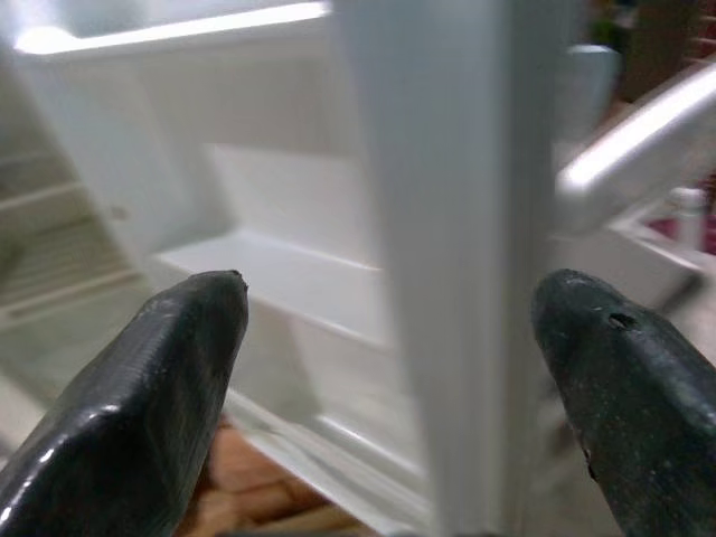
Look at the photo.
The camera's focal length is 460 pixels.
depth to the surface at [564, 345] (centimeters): 8.8
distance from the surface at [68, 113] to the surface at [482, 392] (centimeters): 39.5
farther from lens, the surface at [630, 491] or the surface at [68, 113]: surface at [68, 113]
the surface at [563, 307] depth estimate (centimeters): 9.0
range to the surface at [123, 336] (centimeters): 6.9
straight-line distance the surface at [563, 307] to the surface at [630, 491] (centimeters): 3.4
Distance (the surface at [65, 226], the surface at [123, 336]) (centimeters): 97.9
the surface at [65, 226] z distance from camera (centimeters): 88.3
